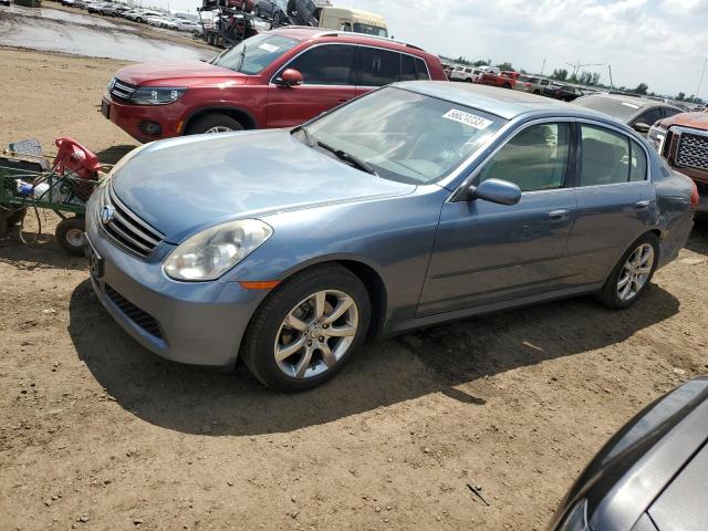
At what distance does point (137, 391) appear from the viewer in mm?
3203

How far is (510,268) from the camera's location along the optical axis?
4.10 meters

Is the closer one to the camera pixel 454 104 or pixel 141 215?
pixel 141 215

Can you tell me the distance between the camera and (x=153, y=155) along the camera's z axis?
396 cm

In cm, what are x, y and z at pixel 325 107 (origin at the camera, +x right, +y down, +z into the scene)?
(-35, -193, 762)

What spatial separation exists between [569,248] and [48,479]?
3.51 m

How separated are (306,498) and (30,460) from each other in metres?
1.19

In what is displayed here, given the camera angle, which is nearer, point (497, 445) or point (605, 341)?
point (497, 445)

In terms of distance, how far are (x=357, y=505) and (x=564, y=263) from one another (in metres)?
2.53

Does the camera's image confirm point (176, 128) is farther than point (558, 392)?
Yes

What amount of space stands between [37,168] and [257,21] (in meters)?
31.5

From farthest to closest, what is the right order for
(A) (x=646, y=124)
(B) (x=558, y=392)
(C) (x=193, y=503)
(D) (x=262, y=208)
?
(A) (x=646, y=124)
(B) (x=558, y=392)
(D) (x=262, y=208)
(C) (x=193, y=503)

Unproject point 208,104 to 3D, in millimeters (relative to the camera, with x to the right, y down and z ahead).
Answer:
(-1600, -1770, 6844)

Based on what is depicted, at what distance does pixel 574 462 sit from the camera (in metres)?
3.36

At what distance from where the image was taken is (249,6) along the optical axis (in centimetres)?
3419

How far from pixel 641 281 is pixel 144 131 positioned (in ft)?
17.2

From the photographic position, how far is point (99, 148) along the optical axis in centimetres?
803

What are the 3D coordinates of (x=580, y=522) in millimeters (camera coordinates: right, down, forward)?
(712, 809, 1958)

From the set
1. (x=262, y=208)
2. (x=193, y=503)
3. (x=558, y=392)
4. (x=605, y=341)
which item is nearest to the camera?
(x=193, y=503)

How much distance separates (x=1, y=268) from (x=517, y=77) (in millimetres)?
41005

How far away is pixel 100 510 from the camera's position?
2463 mm

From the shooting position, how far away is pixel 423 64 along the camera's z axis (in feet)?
27.7

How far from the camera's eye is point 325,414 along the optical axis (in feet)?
10.8
